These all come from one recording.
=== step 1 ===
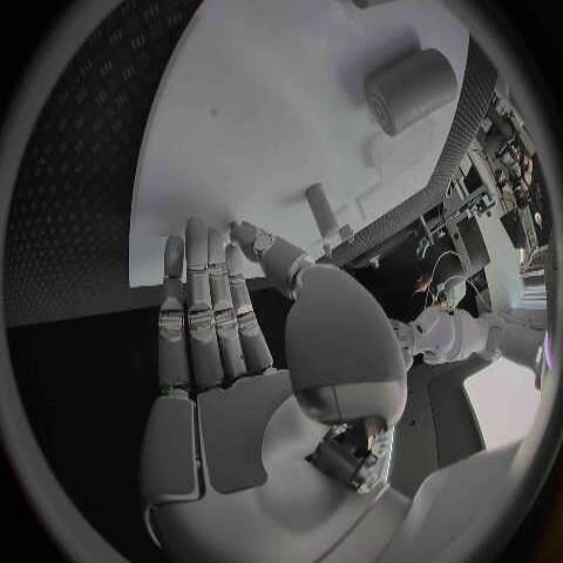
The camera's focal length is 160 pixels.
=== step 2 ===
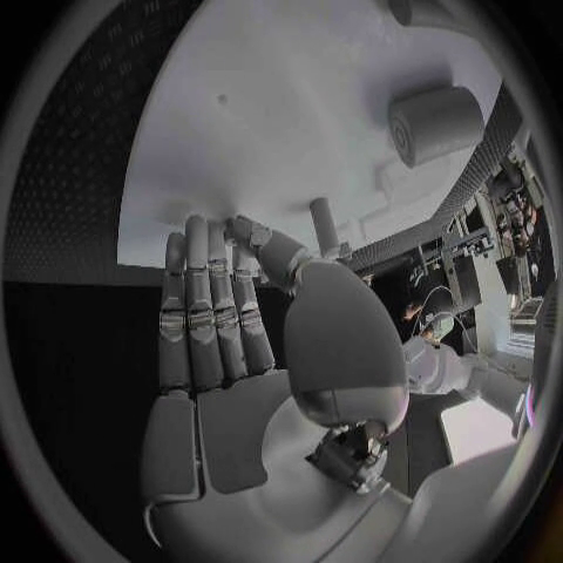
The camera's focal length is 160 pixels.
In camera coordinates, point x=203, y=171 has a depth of 7.8 cm.
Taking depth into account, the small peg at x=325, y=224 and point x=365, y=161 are 5.5 cm apart.
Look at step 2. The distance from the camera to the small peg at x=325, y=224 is 11.6 cm.
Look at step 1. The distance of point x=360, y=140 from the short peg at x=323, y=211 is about 6.4 cm.
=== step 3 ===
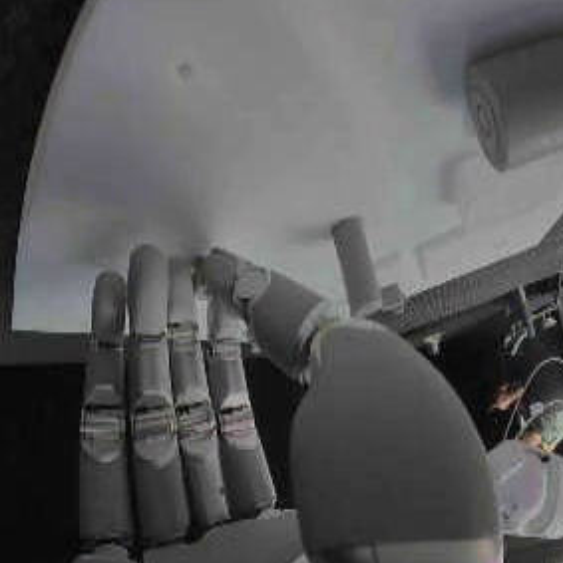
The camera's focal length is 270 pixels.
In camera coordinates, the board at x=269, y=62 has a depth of 6.9 cm.
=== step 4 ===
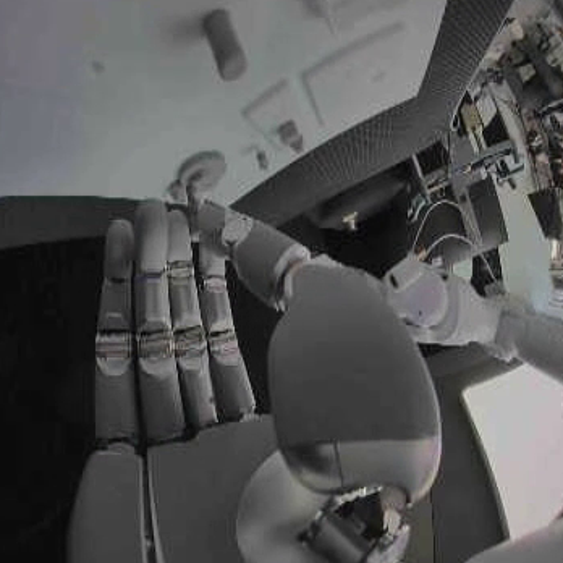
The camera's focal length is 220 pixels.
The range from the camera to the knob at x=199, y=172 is 23.5 cm.
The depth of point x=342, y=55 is 16.3 cm.
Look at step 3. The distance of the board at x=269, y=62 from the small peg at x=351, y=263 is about 8.1 cm.
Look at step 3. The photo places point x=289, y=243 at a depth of 15.5 cm.
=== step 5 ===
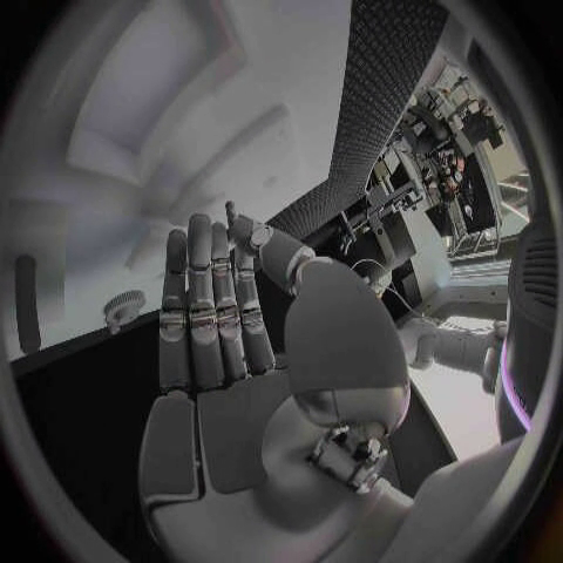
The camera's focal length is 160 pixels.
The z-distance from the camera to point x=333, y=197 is 34.2 cm.
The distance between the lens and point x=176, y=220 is 11.8 cm.
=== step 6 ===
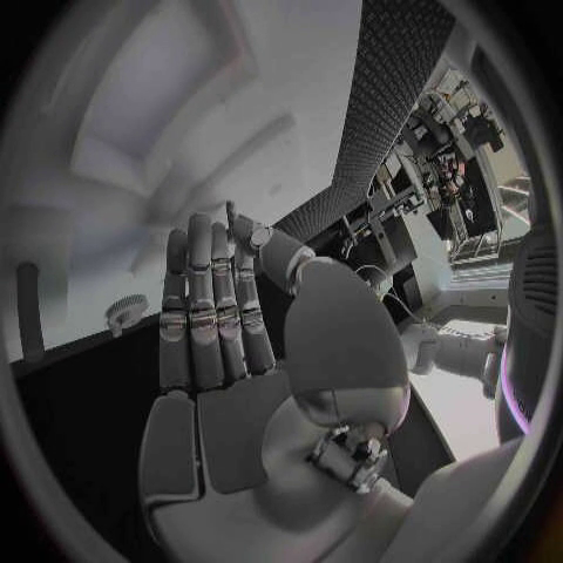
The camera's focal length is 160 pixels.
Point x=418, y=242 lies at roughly 235.6 cm from the camera.
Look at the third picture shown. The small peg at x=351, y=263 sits 12.7 cm from the camera.
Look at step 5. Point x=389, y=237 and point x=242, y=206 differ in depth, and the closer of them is point x=242, y=206.
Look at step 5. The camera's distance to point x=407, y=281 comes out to 272.2 cm.
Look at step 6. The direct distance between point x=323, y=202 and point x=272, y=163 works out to 21.2 cm.
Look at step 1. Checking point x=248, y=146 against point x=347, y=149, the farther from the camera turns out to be point x=347, y=149.
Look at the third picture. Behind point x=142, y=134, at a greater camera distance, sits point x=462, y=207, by 9.0 cm.
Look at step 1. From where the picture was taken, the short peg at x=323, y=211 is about 12.1 cm away.
